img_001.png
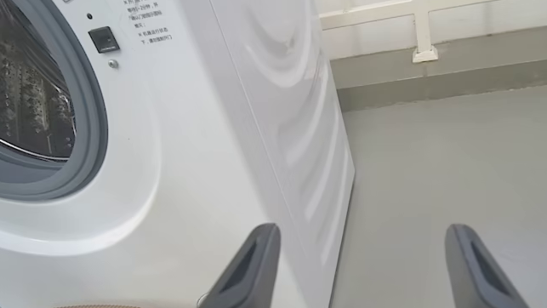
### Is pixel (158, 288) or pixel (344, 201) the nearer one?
Pixel (158, 288)

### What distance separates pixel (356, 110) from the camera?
1121 mm

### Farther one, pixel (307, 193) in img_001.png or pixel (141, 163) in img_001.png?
Pixel (307, 193) in img_001.png

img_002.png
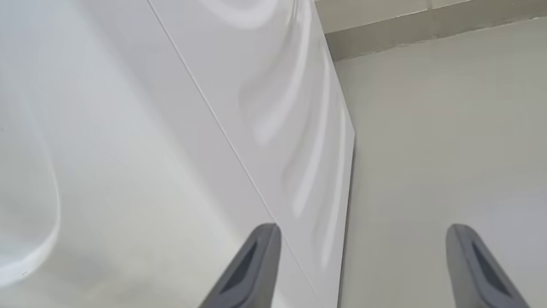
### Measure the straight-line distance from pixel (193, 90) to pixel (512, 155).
474 mm

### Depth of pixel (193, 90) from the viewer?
281 mm

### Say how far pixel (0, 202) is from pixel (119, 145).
164 mm

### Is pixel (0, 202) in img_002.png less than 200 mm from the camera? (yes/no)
No

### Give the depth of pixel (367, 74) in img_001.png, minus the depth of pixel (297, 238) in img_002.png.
711 mm

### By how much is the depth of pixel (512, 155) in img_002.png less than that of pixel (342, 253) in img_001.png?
150 mm

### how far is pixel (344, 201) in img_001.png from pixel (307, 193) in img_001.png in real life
193 mm

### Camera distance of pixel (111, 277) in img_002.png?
375 mm

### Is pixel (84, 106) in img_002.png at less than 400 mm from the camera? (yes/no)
Yes

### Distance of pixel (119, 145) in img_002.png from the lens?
265 mm

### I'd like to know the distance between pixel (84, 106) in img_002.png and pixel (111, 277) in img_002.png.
183 mm

